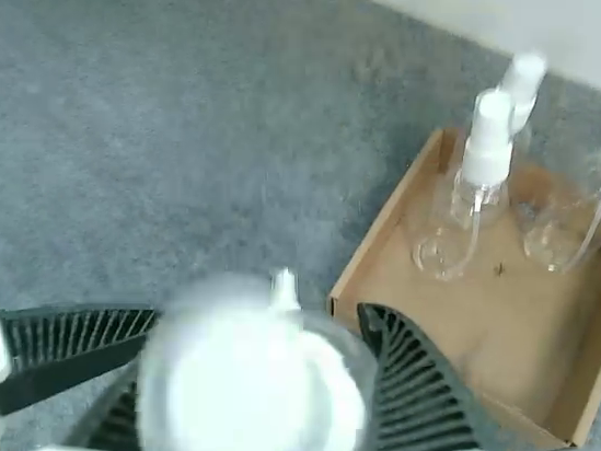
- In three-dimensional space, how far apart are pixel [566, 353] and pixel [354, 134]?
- about 21.6 centimetres
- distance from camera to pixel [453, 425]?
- about 8.5 centimetres
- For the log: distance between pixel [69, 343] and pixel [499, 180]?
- about 19.9 centimetres
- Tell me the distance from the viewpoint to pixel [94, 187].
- about 38.7 centimetres
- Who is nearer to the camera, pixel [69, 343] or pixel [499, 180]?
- pixel [69, 343]
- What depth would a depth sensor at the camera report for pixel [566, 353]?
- about 30.3 centimetres
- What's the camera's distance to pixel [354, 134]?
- about 39.7 centimetres
